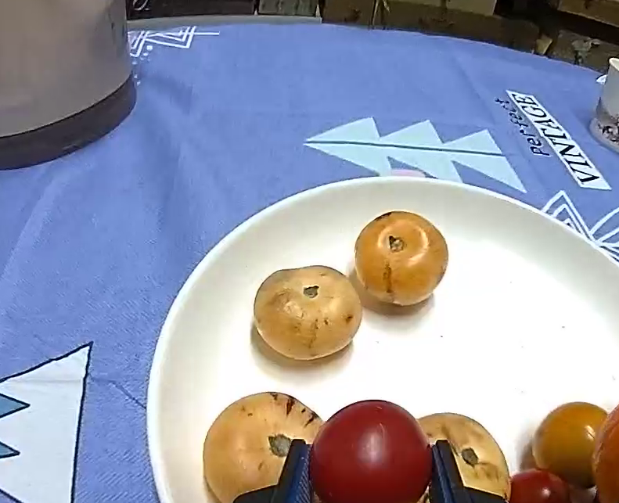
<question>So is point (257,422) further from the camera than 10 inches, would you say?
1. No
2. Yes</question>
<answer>1</answer>
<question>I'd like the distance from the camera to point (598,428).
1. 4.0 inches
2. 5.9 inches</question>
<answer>2</answer>
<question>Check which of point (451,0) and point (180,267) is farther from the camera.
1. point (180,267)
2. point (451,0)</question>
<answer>2</answer>
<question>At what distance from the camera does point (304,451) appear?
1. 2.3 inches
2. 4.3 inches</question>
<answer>2</answer>
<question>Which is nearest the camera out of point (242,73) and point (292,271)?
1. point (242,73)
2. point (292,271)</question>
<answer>2</answer>
